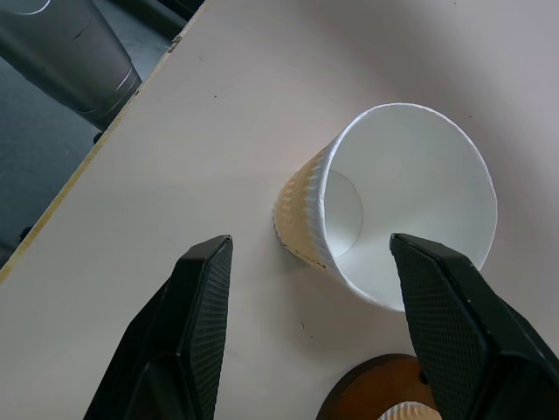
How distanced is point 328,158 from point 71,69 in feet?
1.063

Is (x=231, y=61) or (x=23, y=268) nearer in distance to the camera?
(x=23, y=268)

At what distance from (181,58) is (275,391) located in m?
0.187

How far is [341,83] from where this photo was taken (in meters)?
0.210

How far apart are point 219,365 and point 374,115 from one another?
97 mm

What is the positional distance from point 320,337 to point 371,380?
3.8 centimetres

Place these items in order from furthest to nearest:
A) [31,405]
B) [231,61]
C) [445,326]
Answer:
1. [231,61]
2. [31,405]
3. [445,326]

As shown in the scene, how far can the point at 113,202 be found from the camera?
16.8 centimetres

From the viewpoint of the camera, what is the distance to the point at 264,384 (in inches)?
7.37

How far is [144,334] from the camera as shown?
64mm

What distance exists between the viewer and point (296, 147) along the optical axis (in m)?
0.199

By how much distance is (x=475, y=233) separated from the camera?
0.137m

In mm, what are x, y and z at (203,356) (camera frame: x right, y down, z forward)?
(-15, 29, 69)

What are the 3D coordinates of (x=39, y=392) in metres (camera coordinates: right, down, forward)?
(-0.107, 0.082, 0.154)

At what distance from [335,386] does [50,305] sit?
6.13 inches

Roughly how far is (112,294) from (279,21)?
17.5 centimetres

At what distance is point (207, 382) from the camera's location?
71 millimetres

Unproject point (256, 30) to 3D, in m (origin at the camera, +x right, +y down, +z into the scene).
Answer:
(-0.011, -0.103, 0.195)

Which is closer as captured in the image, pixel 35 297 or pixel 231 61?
pixel 35 297

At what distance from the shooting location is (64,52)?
1.005ft

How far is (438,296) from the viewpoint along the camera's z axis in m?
0.075

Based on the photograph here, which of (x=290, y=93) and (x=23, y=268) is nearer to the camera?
(x=23, y=268)

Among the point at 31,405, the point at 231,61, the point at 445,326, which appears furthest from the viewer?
the point at 231,61
